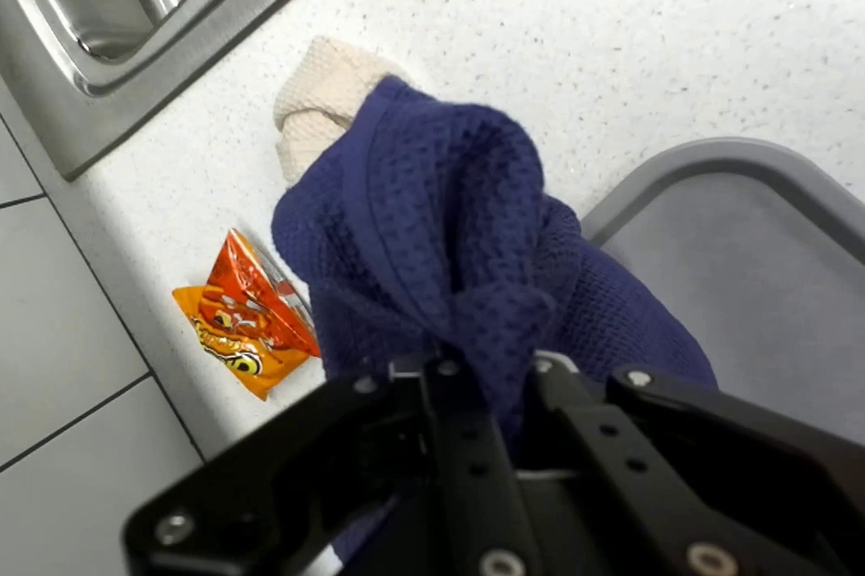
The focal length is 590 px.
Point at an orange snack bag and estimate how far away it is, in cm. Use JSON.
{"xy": [247, 313], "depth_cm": 45.0}
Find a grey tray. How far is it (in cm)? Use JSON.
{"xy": [726, 220], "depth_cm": 31.5}
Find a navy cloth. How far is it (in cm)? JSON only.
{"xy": [436, 253], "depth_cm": 13.4}
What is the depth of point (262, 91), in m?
0.423
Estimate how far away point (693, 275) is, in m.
0.331
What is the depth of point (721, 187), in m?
0.311
